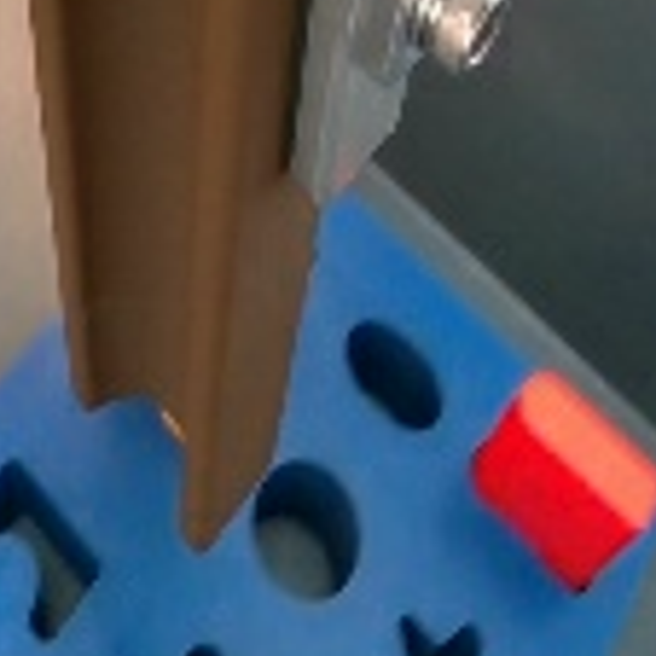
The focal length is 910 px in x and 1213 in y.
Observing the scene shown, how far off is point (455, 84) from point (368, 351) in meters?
0.110

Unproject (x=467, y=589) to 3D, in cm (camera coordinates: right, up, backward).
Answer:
(5.2, -7.4, -37.4)

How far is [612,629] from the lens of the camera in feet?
1.251

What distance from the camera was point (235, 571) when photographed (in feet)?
1.164

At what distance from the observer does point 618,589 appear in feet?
1.275

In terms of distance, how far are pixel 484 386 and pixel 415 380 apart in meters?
0.030

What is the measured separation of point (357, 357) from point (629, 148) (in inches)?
5.43

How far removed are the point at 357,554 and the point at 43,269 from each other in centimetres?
18.5

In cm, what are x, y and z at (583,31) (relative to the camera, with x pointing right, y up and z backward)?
(11.0, 9.7, -40.9)

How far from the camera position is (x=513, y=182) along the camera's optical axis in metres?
0.457

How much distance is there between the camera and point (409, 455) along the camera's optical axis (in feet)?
1.275

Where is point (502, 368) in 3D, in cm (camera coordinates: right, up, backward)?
(7.3, -1.2, -41.4)

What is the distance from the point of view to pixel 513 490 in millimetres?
374

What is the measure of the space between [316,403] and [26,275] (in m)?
0.155

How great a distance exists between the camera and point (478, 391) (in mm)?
407

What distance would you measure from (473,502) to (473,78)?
0.154m

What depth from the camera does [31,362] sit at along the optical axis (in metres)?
0.365

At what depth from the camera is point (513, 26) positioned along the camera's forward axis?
42.4cm
